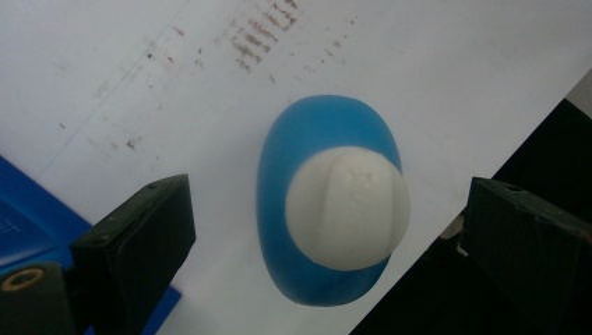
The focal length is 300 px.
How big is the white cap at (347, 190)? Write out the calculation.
Actual size ≈ 3.1 cm
Opposite edges: (347, 147), (347, 270)
Size in the image = 270 - 147 = 123 px
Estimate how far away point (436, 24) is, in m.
0.263
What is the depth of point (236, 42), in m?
0.254
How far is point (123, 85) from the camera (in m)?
0.252
